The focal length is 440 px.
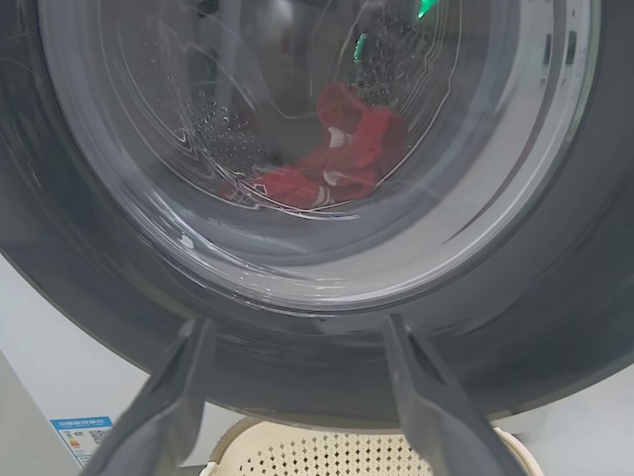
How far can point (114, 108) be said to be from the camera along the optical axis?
11.56 inches

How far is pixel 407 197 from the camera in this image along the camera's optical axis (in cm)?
34.4

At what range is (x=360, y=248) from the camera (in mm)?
352

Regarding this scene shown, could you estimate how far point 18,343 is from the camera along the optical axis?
0.358 metres

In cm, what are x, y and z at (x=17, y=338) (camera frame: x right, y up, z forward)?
(-26.1, -8.9, 35.6)

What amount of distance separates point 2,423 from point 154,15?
1.911 feet

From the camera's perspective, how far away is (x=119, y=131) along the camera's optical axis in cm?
29.9

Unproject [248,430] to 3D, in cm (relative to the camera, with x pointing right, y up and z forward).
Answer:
(-6.6, -18.4, 40.3)

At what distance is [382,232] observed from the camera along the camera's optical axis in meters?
0.351

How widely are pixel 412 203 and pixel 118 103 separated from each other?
0.226 m

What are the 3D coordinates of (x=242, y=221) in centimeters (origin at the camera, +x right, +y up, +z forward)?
(-6.2, 1.1, 35.3)

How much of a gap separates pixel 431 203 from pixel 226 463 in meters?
0.287

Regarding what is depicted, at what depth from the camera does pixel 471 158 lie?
1.023 feet

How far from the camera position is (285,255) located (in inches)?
13.76

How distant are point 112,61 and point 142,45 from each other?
0.90 inches

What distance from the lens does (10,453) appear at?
1.693ft
